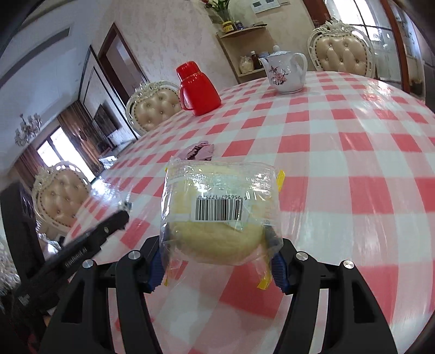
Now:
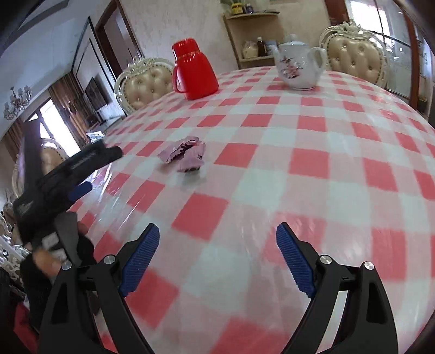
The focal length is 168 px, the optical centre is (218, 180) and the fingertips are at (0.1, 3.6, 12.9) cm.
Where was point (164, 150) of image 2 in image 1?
[181, 153]
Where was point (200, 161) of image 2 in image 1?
[210, 155]
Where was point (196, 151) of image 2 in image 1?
[207, 149]
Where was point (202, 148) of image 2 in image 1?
[212, 148]
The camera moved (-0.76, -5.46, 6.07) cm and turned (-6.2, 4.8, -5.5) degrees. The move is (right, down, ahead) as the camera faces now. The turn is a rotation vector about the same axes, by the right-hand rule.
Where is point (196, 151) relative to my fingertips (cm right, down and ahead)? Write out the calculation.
In image 1: (207, 149)
Lens distortion: small
With the camera's turn undone = (207, 149) rotated by (6.2, -4.8, 5.5) degrees = (196, 128)
Disparity in y = 128 - 151 = -23 px
Pixels from centre = 128 - 180 = -52 px
Depth = (focal length * move down - pixels from centre * move ahead) / disparity = (168 * (-5.46) - (-52) * 6.07) / (-23) = (-917.28 - (-315.64)) / (-23) = -601.64 / (-23) = 26.2 cm
Right of the camera ≈ -3.4 cm
Down from the camera ≈ -4.7 cm
From the fingertips = (right, down, depth) - fingertips = (-3.4, -4.7, 26.2) - (0.1, 3.6, 12.9) = (-3.5, -8.3, 13.3) cm
Would the fingertips close on that exact spot? no
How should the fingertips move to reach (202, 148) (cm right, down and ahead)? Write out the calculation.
In image 1: (212, 148)
Lens distortion: small
With the camera's turn undone = (212, 148) rotated by (6.2, -4.8, 5.5) degrees = (202, 127)
Disparity in y = 127 - 148 = -21 px
Pixels from centre = 127 - 180 = -53 px
Depth = (focal length * move down - pixels from centre * move ahead) / disparity = (168 * (-5.46) - (-53) * 6.07) / (-21) = (-917.28 - (-321.71)) / (-21) = -595.57 / (-21) = 28.4 cm
Right of the camera = (x - centre x) * depth / focal length = (202 - 218) * 28.4 / 168 = -2.7 cm
Down from the camera = (y - centre y) * depth / focal length = (148 - 180) * 28.4 / 168 = -5.4 cm
From the fingertips = (right, down, depth) - fingertips = (-2.7, -5.4, 28.4) - (0.1, 3.6, 12.9) = (-2.8, -9.0, 15.5) cm
Would the fingertips close on that exact spot? no
